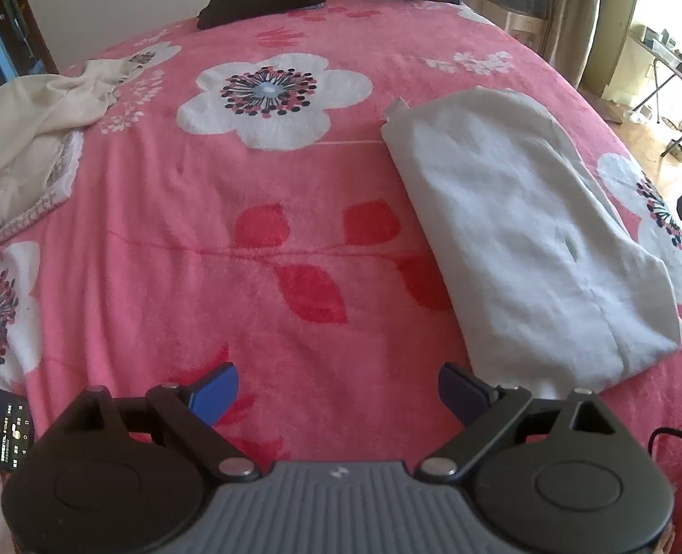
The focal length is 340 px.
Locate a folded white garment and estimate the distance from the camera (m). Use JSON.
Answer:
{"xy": [527, 230], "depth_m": 0.227}

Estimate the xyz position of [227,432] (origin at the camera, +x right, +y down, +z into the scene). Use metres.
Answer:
(-0.071, 0.096, 0.191)

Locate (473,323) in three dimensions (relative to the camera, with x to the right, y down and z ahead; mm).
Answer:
(85, 29, 207)

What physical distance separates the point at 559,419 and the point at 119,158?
452 mm

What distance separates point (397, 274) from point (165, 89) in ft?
1.505

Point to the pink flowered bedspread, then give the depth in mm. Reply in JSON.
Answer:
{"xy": [253, 193], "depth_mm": 291}

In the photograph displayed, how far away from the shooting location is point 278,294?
0.240m

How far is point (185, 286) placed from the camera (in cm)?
24.4

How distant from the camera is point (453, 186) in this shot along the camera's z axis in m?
0.251

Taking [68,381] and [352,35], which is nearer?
[68,381]

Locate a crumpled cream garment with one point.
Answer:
[27, 129]

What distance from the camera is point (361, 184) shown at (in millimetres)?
292

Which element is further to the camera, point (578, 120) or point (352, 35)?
point (352, 35)

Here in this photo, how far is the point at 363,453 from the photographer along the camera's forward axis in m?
0.184

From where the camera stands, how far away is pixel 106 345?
0.712ft

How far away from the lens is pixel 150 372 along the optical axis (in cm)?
20.9

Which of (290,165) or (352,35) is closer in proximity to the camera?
(290,165)

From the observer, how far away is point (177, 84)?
1.396ft

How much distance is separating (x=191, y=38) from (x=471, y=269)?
2.443 ft

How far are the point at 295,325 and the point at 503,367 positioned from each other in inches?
5.42
